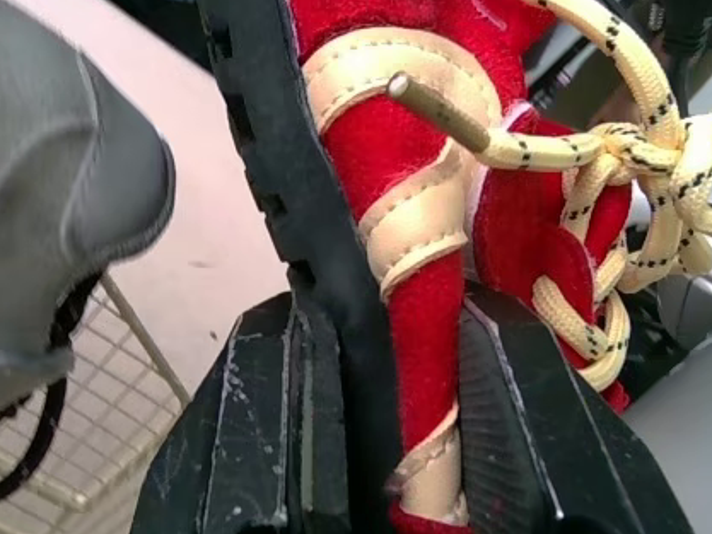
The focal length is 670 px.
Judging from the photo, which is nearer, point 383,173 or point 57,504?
point 383,173

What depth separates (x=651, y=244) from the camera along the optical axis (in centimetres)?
11.4

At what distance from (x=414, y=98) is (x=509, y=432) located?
46 millimetres

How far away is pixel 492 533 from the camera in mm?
70

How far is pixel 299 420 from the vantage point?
68mm

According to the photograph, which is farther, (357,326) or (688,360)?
(688,360)

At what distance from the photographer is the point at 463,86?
10.6 centimetres

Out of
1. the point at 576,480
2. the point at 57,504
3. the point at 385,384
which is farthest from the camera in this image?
the point at 57,504

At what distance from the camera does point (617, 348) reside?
0.11m

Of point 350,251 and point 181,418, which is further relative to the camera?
point 350,251

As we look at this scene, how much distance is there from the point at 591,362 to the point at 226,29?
76mm

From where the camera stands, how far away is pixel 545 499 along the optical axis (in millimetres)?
61

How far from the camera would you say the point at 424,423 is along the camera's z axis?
82mm

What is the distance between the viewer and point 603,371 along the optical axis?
0.11m

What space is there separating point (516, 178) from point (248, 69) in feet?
0.14

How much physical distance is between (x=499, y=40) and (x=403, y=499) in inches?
3.05

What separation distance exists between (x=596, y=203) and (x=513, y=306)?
3.7 centimetres

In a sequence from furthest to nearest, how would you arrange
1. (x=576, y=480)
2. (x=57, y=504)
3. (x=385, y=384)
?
(x=57, y=504) > (x=385, y=384) > (x=576, y=480)

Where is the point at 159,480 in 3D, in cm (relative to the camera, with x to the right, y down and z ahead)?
(-1.8, 2.0, 6.3)

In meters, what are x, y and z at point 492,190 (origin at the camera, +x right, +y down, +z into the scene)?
(0.020, -0.011, 0.100)

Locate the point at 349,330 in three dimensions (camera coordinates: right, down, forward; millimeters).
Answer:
(-1, 8, 90)

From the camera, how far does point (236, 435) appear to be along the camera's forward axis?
6.5 cm

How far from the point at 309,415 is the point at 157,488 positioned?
17 millimetres
